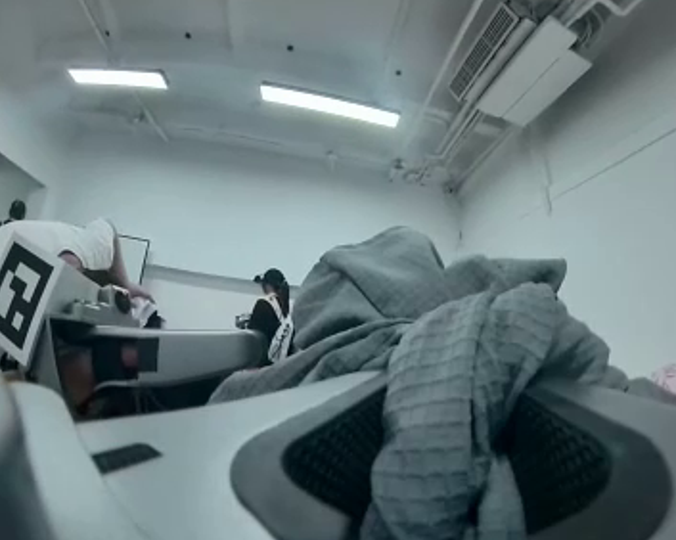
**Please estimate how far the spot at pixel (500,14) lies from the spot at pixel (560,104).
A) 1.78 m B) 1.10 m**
B

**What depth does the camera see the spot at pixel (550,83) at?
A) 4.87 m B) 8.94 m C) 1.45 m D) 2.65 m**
C

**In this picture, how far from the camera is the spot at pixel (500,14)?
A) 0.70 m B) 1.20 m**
B

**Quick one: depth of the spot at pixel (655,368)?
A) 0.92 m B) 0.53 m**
A

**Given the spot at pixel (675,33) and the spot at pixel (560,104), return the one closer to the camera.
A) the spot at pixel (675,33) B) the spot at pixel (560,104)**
A

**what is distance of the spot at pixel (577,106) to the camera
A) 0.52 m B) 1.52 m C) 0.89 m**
B

